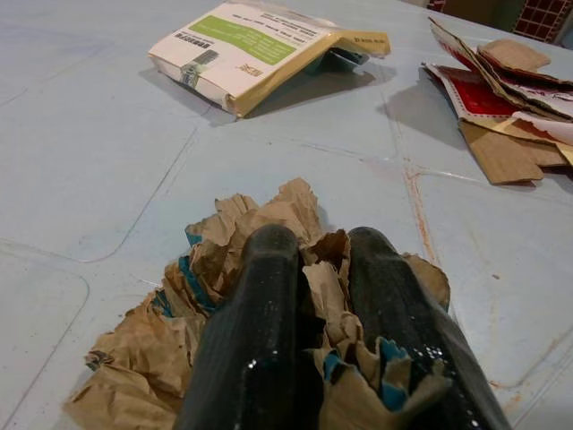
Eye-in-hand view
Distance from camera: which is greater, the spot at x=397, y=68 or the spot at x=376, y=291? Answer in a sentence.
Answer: Of the spot at x=397, y=68 and the spot at x=376, y=291, the more remote from the camera is the spot at x=397, y=68.
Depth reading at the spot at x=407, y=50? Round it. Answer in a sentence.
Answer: From the lens, the spot at x=407, y=50 is about 34 centimeters away.
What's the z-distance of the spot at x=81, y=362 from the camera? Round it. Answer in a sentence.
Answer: In camera coordinates, the spot at x=81, y=362 has a depth of 9 centimeters.
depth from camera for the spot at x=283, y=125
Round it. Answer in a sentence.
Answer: The distance from the camera to the spot at x=283, y=125 is 21 centimeters.
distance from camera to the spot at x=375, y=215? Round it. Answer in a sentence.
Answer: Relative to the camera, the spot at x=375, y=215 sits at a depth of 15 centimeters.
